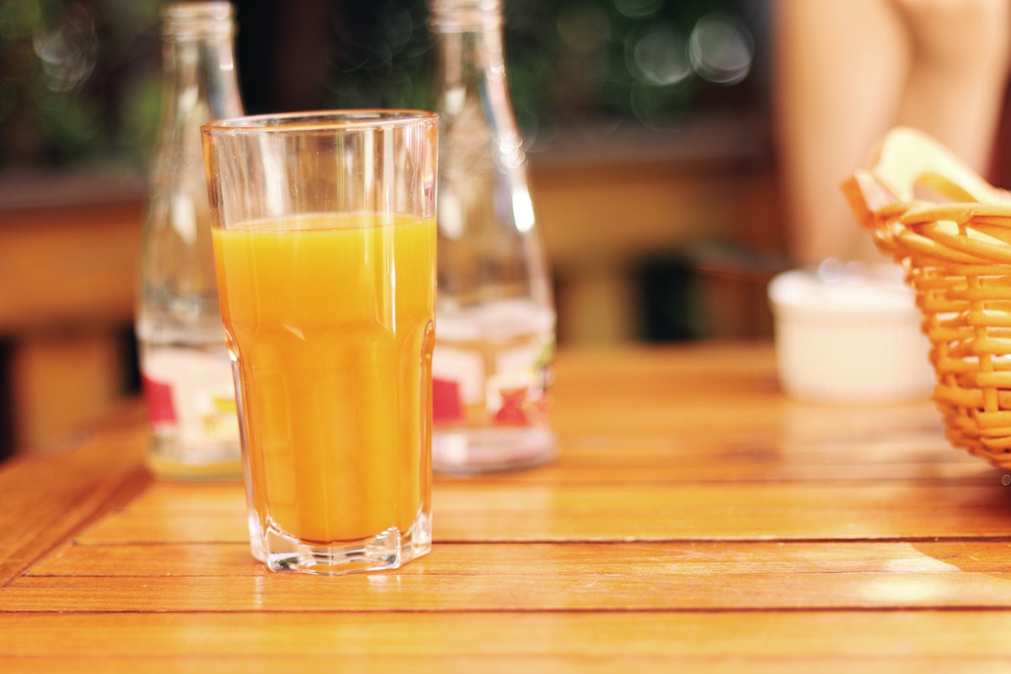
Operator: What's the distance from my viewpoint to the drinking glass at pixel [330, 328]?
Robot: ~600 mm.
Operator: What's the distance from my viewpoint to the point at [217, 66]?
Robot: ~752 mm.
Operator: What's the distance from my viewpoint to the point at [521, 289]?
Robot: ~761 mm.
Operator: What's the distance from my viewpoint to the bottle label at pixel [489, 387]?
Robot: ~740 mm.
